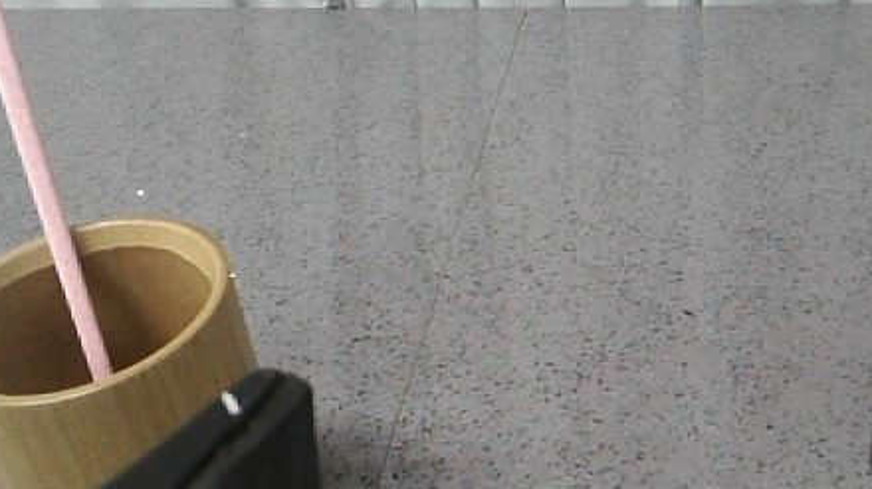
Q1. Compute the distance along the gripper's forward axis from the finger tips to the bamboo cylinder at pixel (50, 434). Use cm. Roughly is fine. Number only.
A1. 12

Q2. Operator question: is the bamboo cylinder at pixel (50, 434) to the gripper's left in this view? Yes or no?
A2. yes

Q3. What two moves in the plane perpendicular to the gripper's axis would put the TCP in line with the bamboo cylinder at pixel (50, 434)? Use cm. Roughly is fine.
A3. left: 14, down: 9

